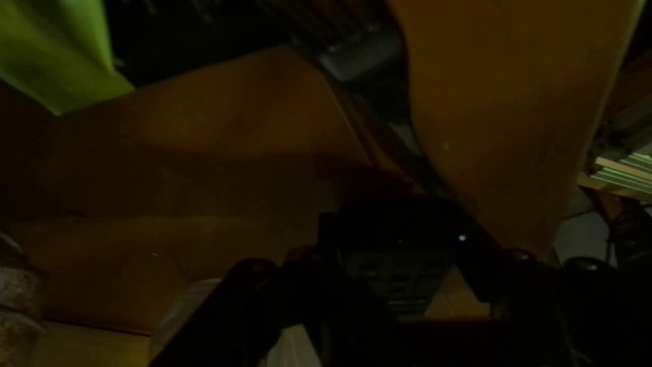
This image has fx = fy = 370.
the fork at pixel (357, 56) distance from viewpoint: 4 in
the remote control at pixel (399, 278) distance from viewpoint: 6 in
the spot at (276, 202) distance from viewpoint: 7 in
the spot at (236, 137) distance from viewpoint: 5 in
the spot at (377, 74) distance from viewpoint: 4 in
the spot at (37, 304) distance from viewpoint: 7 in
